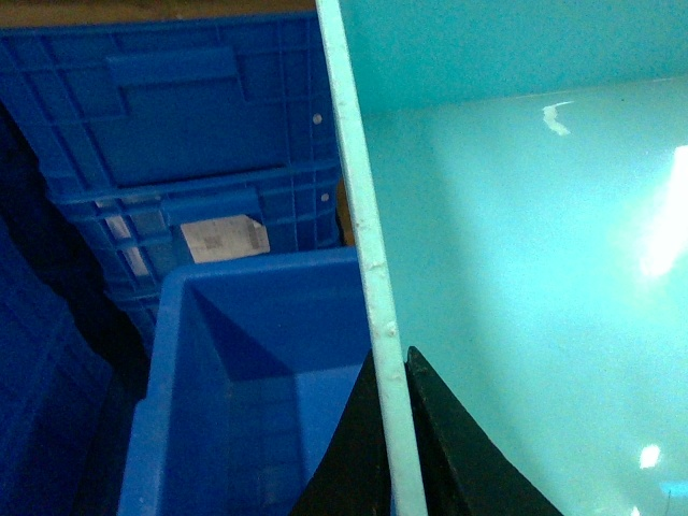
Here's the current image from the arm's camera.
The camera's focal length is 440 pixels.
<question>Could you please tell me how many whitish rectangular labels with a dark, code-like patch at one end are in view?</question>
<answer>Just one.</answer>
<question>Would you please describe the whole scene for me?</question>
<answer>Several blue plastic containers fill the left side, including an open one with smooth walls and others with ribbed sides behind it. A shiny, pale teal surface with bright reflections takes up the right side, and its light edge runs down the middle of the view. Dark pointed shapes, which may be part of the gripper, stick up from the bottom.</answer>
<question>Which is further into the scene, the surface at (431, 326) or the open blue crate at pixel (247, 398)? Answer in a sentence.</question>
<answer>The open blue crate at pixel (247, 398) is further.</answer>
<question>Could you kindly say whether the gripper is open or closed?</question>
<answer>I can't tell for certain, because only dark pointed shapes show at the bottom and the pale edge covers the area between them.</answer>
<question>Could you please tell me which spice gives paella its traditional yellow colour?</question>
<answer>Saffron.</answer>
